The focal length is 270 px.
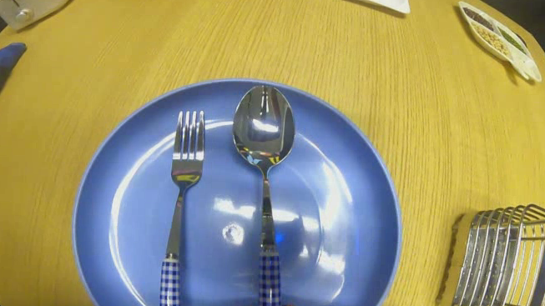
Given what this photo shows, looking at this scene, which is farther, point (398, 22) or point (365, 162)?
point (398, 22)

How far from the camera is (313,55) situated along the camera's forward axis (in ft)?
0.73

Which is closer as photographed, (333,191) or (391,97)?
(333,191)

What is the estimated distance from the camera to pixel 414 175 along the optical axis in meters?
0.19

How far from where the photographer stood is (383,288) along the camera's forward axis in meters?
0.13

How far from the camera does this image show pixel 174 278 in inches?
5.06

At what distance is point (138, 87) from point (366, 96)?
0.609ft

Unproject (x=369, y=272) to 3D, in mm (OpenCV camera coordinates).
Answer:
(60, 80, 143)

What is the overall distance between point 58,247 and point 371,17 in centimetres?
38.9

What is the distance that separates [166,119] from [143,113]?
1.6 cm

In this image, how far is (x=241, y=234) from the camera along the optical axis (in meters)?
0.16

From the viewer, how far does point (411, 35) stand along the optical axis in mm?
251

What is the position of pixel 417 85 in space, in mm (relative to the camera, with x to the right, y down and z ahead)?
(132, -79, 223)

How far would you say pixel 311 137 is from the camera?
18.1cm

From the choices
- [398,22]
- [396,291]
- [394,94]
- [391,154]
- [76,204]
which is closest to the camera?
[76,204]

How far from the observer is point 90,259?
0.13 m

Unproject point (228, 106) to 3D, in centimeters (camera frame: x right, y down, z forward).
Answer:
(-2.9, -3.7, 18.0)

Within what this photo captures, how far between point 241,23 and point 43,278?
0.31 meters

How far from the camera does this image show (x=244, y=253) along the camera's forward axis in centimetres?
15.8

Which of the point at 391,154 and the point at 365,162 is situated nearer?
the point at 365,162

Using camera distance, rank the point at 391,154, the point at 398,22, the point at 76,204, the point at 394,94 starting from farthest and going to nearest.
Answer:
1. the point at 398,22
2. the point at 394,94
3. the point at 391,154
4. the point at 76,204

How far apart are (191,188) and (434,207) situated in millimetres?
181

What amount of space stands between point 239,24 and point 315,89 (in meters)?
0.11
